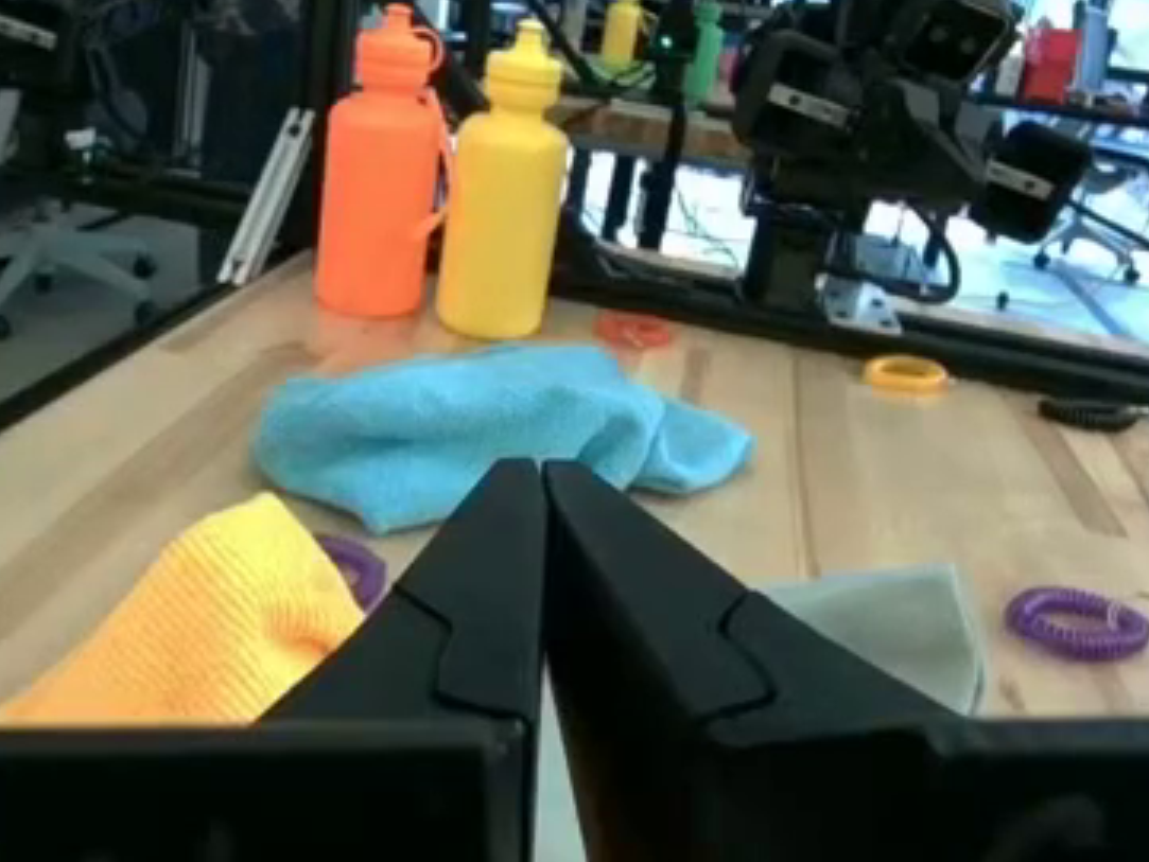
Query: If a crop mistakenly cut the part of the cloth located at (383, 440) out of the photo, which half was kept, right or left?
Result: right
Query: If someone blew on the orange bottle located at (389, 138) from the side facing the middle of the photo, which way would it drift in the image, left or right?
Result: left
